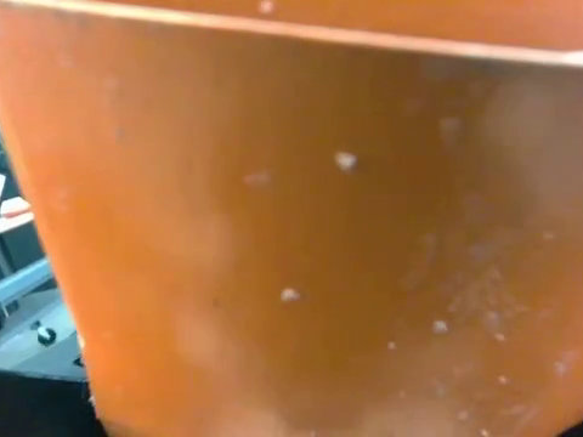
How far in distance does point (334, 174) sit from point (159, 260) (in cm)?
2.4

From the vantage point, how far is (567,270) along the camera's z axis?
0.050 m

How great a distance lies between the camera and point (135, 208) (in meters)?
0.046

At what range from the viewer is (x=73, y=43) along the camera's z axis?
4.0 cm

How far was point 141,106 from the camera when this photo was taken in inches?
1.65

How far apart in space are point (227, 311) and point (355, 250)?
0.018 m

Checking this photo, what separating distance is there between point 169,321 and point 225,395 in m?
0.013

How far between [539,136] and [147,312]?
0.051 meters

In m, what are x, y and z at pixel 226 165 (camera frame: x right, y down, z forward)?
(-0.007, -0.006, 0.044)

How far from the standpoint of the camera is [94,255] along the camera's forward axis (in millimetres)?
50

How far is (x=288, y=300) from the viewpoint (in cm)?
4.9

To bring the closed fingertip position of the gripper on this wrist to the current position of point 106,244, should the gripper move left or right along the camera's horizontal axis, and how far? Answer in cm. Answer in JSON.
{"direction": "left", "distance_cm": 2.7}

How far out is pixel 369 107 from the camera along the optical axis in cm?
4.1

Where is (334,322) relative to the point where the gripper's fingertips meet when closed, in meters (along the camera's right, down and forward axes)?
(0.002, -0.006, -0.060)

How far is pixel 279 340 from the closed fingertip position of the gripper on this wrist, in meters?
0.059

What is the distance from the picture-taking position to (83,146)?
0.146ft

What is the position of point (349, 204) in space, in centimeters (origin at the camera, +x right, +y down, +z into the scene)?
(0.6, -0.2, 4.4)

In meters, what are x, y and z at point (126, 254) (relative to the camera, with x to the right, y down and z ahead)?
(-0.021, 0.005, 0.049)

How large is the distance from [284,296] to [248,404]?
18 millimetres

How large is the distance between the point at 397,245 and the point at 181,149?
27 mm

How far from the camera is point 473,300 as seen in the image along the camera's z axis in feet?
0.164
